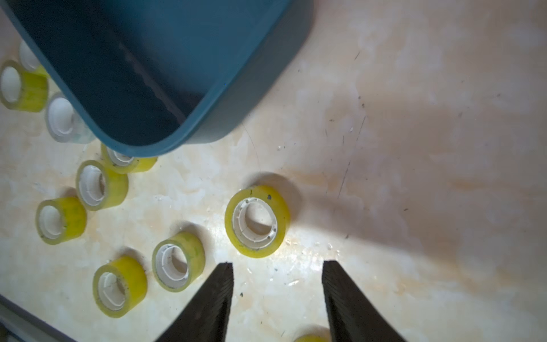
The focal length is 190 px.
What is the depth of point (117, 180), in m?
0.184
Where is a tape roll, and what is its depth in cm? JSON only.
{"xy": [122, 274], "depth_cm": 17.8}
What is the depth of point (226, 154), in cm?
16.7
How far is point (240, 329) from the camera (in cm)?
16.9
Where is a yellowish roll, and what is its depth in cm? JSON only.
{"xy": [57, 223], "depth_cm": 21.4}
